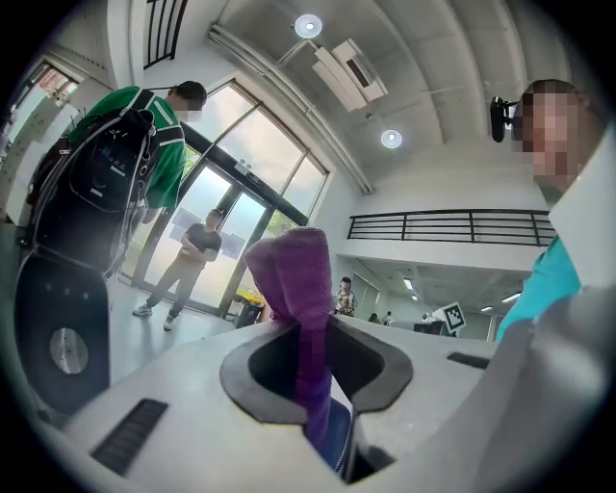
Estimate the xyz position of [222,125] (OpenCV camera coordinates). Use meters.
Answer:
(-1.677, -2.351, 2.081)

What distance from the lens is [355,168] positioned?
12.304 ft

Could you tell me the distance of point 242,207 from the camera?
254.1 cm

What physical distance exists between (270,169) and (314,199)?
53.93 inches

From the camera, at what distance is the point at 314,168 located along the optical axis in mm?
3776

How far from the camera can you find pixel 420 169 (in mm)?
3421

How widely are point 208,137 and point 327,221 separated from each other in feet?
10.53

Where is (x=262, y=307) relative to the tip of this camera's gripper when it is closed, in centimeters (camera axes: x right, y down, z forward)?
(-88.0, 108.1, 239.8)

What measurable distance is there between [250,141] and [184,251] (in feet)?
8.33

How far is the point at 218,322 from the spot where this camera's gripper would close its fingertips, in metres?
2.82

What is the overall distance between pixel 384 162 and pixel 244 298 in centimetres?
553.5

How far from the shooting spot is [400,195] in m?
3.57

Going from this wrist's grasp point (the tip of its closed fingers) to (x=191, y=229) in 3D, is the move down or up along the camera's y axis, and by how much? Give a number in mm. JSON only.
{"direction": "up", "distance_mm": 264}

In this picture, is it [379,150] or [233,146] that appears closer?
[233,146]

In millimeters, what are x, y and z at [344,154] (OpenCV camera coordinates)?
(955, -2539, 3553)

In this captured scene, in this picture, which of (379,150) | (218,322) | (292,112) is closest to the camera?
(218,322)

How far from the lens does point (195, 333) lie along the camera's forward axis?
1.45 m

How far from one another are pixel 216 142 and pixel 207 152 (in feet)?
0.95

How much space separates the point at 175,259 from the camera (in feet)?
4.60

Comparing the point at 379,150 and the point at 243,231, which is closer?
the point at 243,231

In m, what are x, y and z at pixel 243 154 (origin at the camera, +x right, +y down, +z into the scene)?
(-1.314, -1.829, 2.454)

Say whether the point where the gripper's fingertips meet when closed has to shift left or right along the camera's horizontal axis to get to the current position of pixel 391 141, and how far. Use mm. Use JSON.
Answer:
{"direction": "right", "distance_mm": 2032}

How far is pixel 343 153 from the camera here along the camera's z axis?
353.5 centimetres

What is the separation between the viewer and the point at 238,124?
2.25 meters

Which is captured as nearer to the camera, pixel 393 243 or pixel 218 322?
pixel 218 322

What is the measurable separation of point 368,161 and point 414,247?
3.48 m

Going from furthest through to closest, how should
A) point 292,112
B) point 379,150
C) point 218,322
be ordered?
1. point 379,150
2. point 292,112
3. point 218,322
